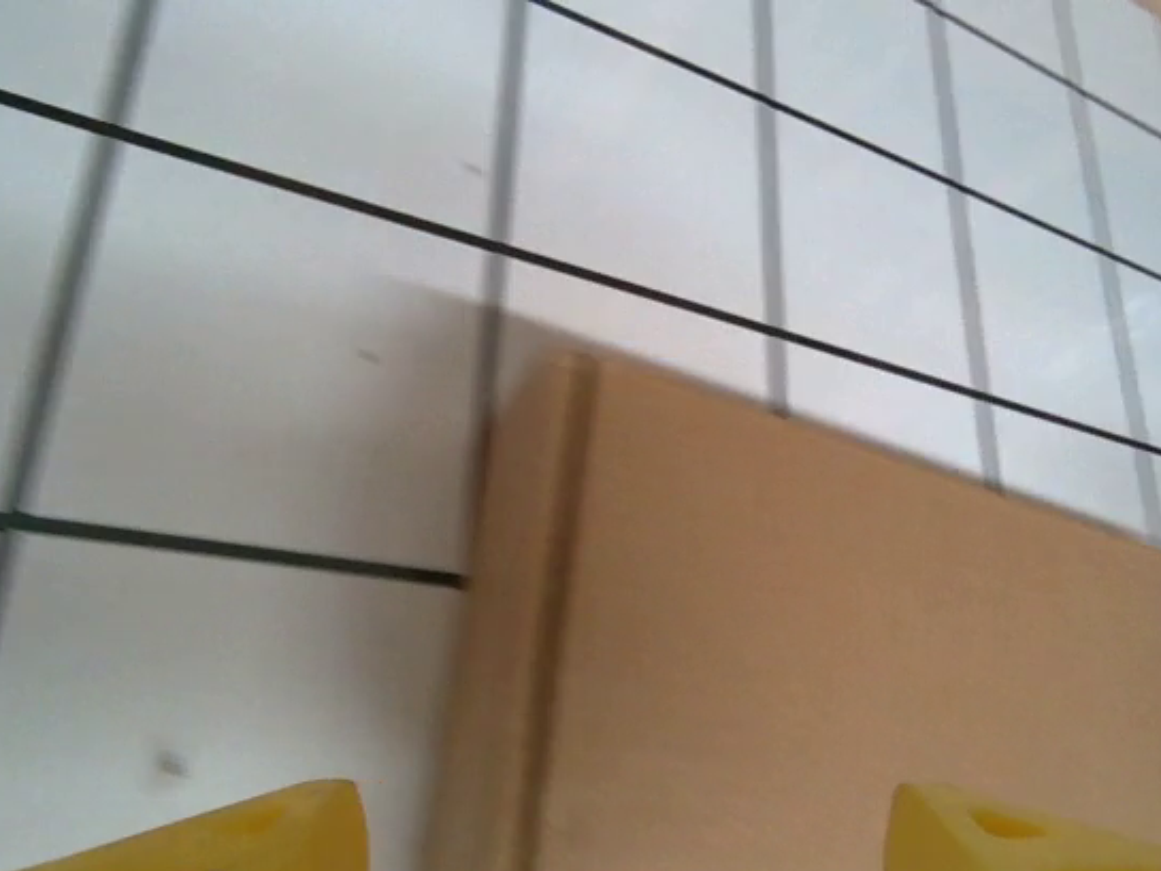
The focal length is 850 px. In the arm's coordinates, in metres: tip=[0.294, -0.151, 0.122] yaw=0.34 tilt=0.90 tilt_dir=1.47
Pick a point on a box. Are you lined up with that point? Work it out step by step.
Box: pixel (895, 725)
Where the gripper would land if it went straight down: (381, 808)
Gap right in the image: about 0.108 m
Gap up in the image: about 0.019 m
Image right, in the arm's axes = (cos(yaw), sin(yaw)) = (cos(0.34), sin(0.34)) = (0.943, 0.333)
Image up, in the arm's axes = (-sin(yaw), cos(yaw)) = (-0.333, 0.943)
Move = gap right * image right + gap up * image up = 0.108 * (0.943, 0.333) + 0.019 * (-0.333, 0.943) = (0.096, 0.054) m
Goal = tip + move = (0.294, -0.151) + (0.096, 0.054) = (0.390, -0.097) m
Length of the move = sqrt(0.096^2 + 0.054^2) = 0.110 m
Lined up (within 0.02 m)? 0.110 >= 0.02, so no
